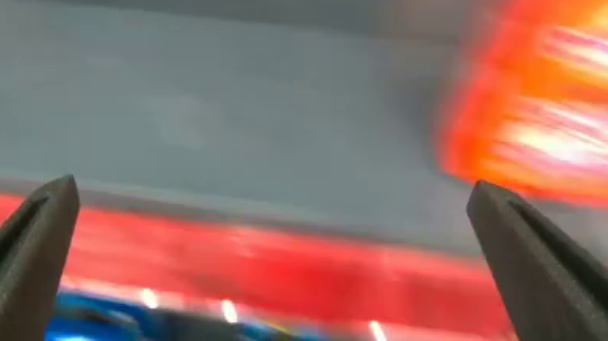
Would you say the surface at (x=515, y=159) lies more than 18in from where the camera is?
No.
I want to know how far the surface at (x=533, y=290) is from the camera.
Around 0.101m.
